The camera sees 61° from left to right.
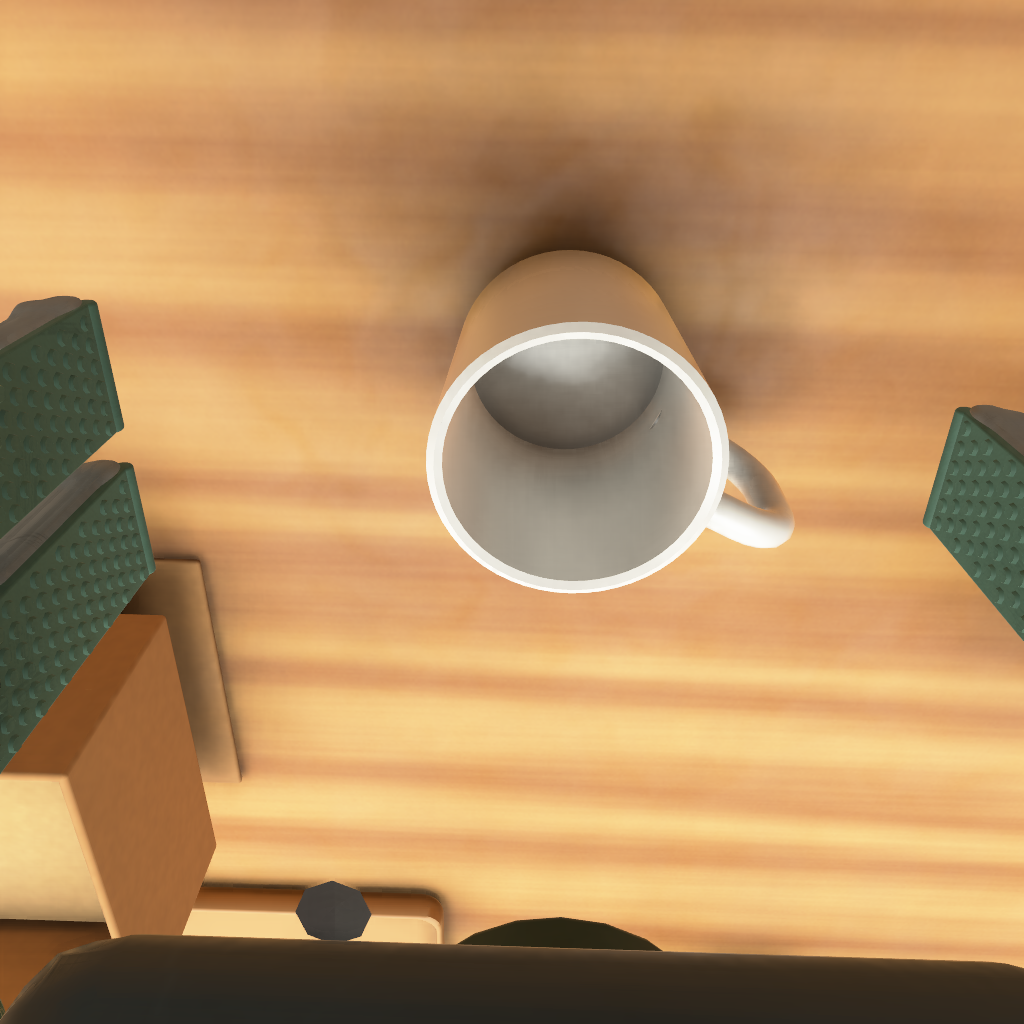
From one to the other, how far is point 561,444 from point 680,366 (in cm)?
10.2

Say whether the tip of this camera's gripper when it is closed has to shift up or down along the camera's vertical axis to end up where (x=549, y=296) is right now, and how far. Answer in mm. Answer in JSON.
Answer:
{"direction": "up", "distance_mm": 44}

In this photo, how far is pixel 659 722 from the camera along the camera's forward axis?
371 mm

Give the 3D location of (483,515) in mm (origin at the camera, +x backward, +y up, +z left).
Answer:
(-242, -1, 8)

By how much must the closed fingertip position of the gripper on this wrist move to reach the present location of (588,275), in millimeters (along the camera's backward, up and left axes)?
(-64, 54, -17)

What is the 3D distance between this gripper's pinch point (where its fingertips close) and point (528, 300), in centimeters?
6.5

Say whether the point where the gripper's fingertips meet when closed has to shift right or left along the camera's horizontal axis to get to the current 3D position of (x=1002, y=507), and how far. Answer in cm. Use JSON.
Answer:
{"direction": "right", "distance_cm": 8.3}

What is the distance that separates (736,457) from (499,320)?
0.324 feet

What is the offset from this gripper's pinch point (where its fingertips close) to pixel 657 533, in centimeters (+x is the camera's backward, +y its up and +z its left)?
(-6.1, -1.8, -3.6)

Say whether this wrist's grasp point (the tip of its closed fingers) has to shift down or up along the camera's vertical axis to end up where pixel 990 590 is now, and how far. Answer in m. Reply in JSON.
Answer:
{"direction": "down", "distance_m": 0.026}

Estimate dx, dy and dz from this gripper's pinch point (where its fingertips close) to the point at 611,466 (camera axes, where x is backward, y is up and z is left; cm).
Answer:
(-10.7, 0.3, -2.9)

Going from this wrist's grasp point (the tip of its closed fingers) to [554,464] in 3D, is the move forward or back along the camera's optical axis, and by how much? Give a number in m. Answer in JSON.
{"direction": "forward", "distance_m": 0.116}

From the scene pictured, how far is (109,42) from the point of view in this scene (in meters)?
0.248

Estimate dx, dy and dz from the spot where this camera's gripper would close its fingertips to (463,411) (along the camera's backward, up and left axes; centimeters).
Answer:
(-8.7, 1.9, 1.9)

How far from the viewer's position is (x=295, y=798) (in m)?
0.400

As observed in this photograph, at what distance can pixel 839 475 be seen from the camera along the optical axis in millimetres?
310

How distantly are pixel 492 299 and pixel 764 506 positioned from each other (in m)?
0.100

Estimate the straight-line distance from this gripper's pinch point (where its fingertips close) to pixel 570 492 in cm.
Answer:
10.1

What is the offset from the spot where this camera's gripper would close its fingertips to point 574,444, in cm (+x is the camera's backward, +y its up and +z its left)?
(-12.5, 1.2, -1.8)

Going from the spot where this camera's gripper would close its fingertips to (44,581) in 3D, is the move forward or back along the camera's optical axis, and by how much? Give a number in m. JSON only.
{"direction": "back", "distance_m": 0.027}
